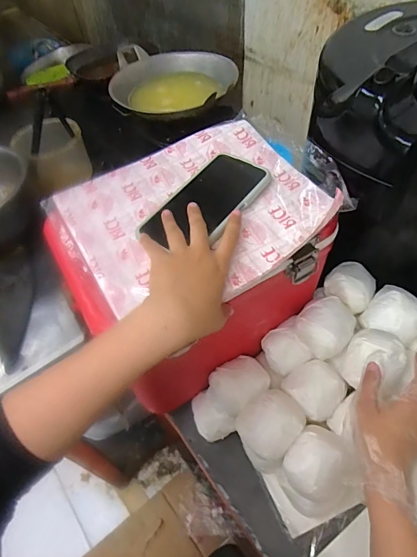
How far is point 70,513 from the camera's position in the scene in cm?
133.9

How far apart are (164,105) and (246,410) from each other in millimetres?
731

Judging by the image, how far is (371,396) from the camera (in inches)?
16.23

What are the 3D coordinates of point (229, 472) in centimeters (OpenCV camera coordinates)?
(3.0, 28.0, 54.4)

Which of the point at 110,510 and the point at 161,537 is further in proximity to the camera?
the point at 110,510

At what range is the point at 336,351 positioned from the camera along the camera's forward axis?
506mm

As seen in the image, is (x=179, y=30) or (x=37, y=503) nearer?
(x=37, y=503)

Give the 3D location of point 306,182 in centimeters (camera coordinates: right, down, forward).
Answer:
(11.9, -11.7, 46.0)

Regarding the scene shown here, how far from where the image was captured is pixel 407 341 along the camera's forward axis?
0.524m

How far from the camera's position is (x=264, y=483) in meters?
0.524

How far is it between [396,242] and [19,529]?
1493 mm

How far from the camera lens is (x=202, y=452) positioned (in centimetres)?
56.0

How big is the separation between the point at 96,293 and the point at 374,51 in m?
0.476

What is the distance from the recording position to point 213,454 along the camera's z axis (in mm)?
560

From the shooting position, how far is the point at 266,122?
1.640 ft

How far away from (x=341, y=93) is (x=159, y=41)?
1.632 m

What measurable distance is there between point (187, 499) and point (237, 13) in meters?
1.606

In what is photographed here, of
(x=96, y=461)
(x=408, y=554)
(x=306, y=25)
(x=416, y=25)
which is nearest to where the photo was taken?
(x=408, y=554)

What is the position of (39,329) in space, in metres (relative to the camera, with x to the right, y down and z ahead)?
(-0.321, 0.096, 0.715)

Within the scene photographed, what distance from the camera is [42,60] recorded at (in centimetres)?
139.0

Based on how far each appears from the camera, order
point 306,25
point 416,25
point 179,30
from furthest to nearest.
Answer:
1. point 179,30
2. point 306,25
3. point 416,25

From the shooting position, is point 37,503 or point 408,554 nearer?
point 408,554

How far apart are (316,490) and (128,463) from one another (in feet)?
3.357
